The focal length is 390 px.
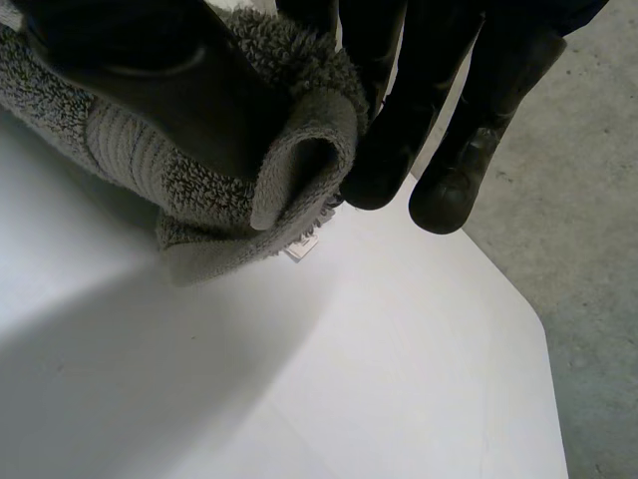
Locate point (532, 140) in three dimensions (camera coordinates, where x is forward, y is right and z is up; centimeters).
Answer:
(59.5, 33.1, 14.6)

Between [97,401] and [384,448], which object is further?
[384,448]

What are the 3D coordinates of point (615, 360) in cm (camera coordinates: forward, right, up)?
(65.0, 50.1, -20.8)

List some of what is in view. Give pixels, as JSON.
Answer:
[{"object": "towel", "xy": [198, 199]}]

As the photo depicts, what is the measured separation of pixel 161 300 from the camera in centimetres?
21.1

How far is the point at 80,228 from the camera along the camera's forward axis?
207mm

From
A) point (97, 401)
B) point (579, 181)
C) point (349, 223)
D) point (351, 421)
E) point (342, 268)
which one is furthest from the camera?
point (579, 181)

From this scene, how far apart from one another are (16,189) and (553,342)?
77.7 centimetres

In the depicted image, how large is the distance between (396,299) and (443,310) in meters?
0.081

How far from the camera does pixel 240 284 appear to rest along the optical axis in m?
0.255

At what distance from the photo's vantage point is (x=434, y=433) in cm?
28.9

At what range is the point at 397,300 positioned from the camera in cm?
36.9

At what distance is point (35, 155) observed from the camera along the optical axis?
0.217 meters

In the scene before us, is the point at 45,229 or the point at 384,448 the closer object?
the point at 45,229

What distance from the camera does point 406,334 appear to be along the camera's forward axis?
13.57 inches

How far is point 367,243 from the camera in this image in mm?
402

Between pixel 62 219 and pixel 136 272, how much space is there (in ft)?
0.151

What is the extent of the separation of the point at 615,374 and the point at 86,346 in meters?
0.800
